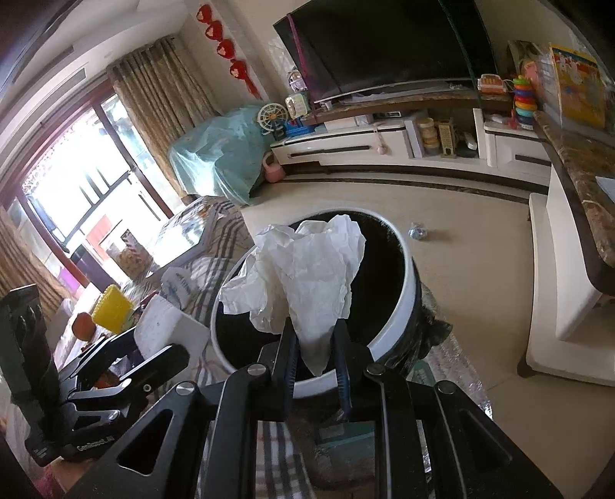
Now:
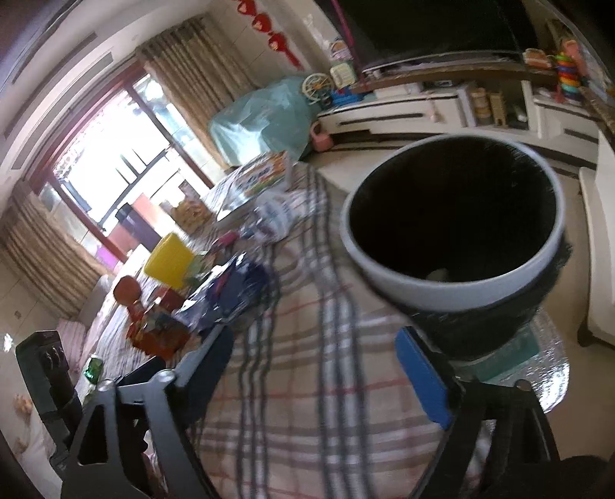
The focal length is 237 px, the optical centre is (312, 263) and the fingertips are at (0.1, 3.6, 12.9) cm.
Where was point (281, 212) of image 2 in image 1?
[181, 287]
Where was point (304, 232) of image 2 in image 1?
[194, 308]
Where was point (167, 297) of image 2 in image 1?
[106, 346]
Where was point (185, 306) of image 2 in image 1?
[116, 361]
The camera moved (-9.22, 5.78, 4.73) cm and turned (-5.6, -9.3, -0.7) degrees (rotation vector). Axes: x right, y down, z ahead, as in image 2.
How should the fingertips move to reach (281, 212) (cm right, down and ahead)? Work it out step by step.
In image 1: (181, 287)
Lens distortion: too large to triangulate
Depth by eye ≈ 25.3 cm
Right of the camera ≈ -3.3 cm
Down from the camera ≈ -5.6 cm
From the fingertips = (right, down, depth) - fingertips = (-3.3, -5.6, 25.3) - (0.1, 3.6, 12.9) = (-3.4, -9.2, 12.4) cm
Between the fingers? no
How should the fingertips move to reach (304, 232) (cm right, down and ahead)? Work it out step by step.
In image 1: (194, 308)
Lens distortion: too large to triangulate
Depth by eye ≈ 23.3 cm
Right of the camera = (x - centre x) * depth / focal length = (304 - 312) * 23.3 / 237 = -0.8 cm
Down from the camera = (y - centre y) * depth / focal length = (232 - 263) * 23.3 / 237 = -3.0 cm
From the fingertips = (right, down, depth) - fingertips = (-0.8, -3.0, 23.3) - (0.1, 3.6, 12.9) = (-0.9, -6.6, 10.4) cm
Between the fingers? no
